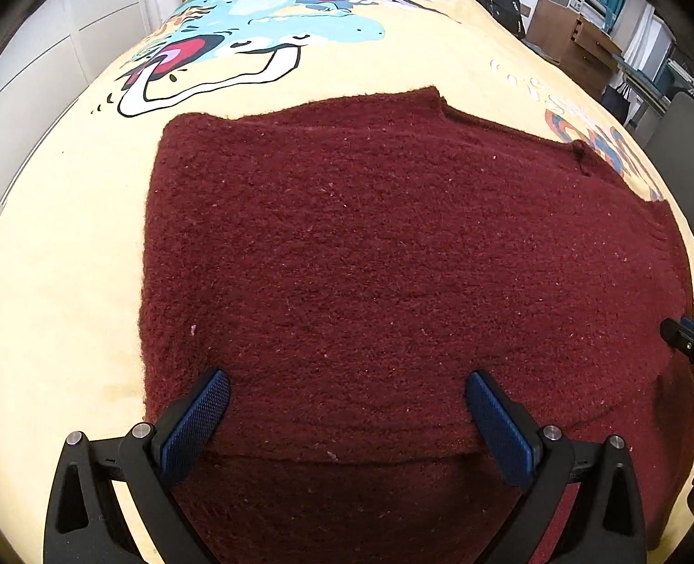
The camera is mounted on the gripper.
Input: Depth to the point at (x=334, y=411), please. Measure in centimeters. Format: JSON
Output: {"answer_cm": 10.1}
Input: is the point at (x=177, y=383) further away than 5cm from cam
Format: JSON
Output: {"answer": true}
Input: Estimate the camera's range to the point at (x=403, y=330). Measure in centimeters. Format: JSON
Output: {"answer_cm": 11.3}
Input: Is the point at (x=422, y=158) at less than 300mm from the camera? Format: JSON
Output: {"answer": true}
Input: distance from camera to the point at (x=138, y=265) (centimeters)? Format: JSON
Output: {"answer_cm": 13.1}
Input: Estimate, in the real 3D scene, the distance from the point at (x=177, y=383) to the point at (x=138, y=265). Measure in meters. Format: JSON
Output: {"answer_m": 0.081}
